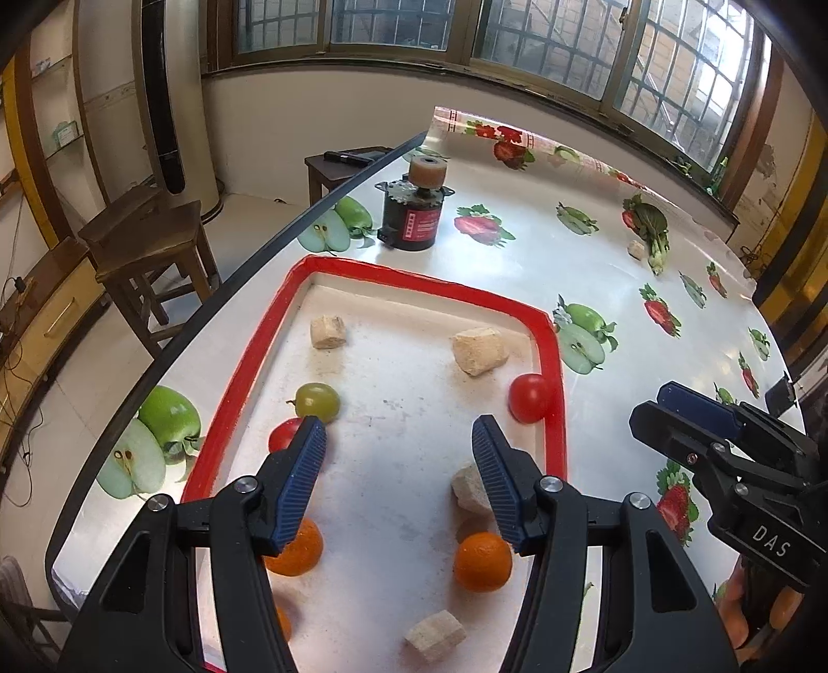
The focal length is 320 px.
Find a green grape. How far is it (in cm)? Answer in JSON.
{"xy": [317, 400], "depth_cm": 17.9}
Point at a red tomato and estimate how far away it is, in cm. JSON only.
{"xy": [530, 391], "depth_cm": 19.6}
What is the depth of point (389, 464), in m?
0.183
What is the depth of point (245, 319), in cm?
21.6
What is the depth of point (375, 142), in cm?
125.8
